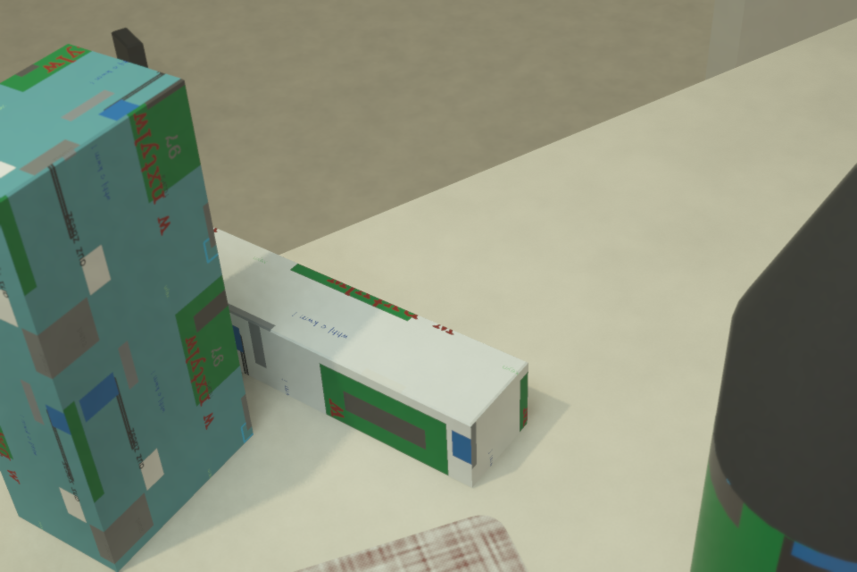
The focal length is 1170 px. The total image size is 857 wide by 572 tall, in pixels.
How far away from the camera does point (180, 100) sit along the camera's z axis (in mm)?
415

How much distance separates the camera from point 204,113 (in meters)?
2.527

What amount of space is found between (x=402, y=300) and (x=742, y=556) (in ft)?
1.026

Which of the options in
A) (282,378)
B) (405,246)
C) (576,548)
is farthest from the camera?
(405,246)

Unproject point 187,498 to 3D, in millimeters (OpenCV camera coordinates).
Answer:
(-102, 90, 498)

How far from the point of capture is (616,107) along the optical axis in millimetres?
2478

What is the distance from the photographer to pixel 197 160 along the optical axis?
43.3cm

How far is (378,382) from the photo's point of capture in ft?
1.627

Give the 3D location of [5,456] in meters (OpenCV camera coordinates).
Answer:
(-0.168, 0.068, 0.465)

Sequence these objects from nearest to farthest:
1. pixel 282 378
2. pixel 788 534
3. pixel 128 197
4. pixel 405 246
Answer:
pixel 788 534 < pixel 128 197 < pixel 282 378 < pixel 405 246

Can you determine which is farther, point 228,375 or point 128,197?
point 228,375

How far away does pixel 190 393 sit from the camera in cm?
47.6

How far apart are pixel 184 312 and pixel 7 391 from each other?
7.1 centimetres

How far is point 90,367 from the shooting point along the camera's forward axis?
0.418 m

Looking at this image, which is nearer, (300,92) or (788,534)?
(788,534)

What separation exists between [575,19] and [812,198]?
223.1 centimetres

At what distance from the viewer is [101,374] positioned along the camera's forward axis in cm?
42.4

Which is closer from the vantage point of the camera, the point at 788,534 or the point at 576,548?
the point at 788,534

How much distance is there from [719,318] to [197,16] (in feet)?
8.252

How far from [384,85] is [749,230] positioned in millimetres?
2022

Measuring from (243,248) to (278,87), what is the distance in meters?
2.090

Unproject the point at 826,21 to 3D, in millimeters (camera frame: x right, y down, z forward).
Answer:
(666, -442, 1962)

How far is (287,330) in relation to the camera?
1.717ft
